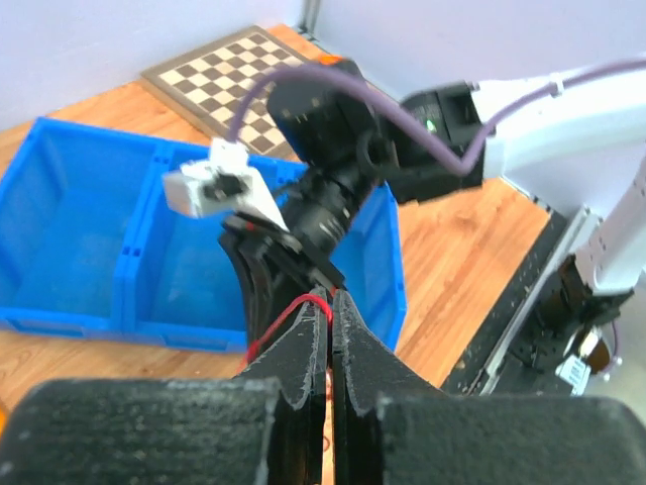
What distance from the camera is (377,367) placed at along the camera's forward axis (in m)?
0.08

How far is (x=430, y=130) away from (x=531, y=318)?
45.4cm

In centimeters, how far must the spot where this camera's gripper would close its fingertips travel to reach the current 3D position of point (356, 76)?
20.7

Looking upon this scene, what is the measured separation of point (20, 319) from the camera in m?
0.45

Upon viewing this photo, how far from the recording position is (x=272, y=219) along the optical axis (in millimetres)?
315

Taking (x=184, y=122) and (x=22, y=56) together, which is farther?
(x=184, y=122)

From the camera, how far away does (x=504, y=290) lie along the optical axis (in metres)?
0.69

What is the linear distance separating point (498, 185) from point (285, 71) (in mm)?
635

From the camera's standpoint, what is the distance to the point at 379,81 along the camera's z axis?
998 mm

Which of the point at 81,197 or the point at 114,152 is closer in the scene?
the point at 114,152

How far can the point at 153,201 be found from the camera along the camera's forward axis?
501 millimetres

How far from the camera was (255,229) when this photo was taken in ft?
1.04

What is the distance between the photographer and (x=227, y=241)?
1.089ft

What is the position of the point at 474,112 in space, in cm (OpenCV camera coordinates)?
(11.5, -9.8, 32.7)

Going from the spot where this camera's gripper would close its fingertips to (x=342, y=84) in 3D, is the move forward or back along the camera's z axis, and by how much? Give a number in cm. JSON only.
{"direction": "forward", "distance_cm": 14.1}

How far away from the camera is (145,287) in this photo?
0.50m

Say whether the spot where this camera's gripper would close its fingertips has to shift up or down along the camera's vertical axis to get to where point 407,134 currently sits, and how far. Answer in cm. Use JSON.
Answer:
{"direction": "up", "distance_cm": 9.8}

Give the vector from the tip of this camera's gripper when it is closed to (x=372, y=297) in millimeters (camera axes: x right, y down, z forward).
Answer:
(65, 55, 434)

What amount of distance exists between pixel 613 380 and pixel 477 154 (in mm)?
529

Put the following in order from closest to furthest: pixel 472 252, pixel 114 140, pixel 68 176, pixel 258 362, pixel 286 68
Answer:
1. pixel 258 362
2. pixel 286 68
3. pixel 114 140
4. pixel 68 176
5. pixel 472 252

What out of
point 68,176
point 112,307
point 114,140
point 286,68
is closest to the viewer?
point 286,68

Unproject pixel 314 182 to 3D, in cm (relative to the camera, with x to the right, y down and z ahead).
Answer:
(-0.7, -4.7, 34.4)

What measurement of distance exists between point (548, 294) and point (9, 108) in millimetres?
836

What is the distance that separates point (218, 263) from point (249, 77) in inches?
15.48

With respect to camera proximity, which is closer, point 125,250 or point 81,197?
point 125,250

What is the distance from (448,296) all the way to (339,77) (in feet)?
1.49

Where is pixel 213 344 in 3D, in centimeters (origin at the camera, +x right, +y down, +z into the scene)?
(-12.4, 11.5, 49.7)
